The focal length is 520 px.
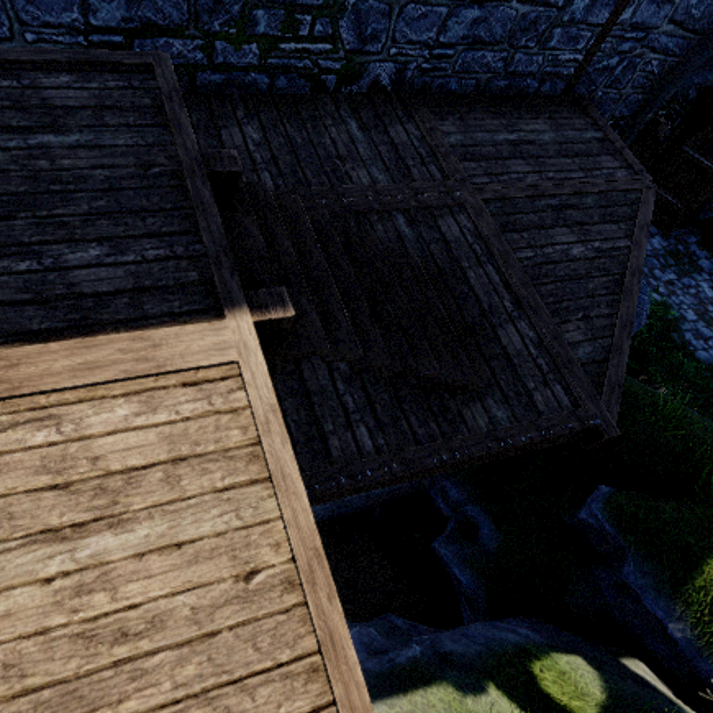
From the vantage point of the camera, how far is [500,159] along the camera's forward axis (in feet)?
29.1

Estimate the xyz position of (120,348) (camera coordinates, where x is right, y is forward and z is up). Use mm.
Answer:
(-1399, 2994, 41)

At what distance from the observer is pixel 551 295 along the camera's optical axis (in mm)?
7481

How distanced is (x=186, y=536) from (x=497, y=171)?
781cm

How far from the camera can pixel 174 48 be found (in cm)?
716

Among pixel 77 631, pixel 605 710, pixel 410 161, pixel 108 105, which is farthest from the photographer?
pixel 410 161

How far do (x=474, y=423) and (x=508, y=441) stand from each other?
42 centimetres

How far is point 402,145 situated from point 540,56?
3.23m

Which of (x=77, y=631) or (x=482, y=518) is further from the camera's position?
(x=482, y=518)

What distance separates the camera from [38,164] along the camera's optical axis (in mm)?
3613

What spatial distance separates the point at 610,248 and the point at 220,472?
24.8 ft

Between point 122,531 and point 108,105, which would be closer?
point 122,531

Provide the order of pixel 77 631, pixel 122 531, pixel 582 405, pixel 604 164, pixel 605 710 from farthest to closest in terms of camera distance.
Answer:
pixel 604 164 > pixel 582 405 > pixel 605 710 > pixel 122 531 > pixel 77 631

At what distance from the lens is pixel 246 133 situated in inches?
298

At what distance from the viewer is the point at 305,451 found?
520 centimetres

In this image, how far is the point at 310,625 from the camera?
251 cm

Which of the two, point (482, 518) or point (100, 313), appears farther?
point (482, 518)

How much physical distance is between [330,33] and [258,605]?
25.9 ft

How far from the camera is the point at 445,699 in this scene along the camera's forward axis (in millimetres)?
4807

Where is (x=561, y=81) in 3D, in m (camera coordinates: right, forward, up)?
(3.63, 10.23, 4.91)

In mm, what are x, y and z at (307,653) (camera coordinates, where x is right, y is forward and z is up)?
(-245, 2446, -1454)

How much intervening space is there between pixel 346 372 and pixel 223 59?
4965 millimetres

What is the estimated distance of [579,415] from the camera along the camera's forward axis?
6.40 m
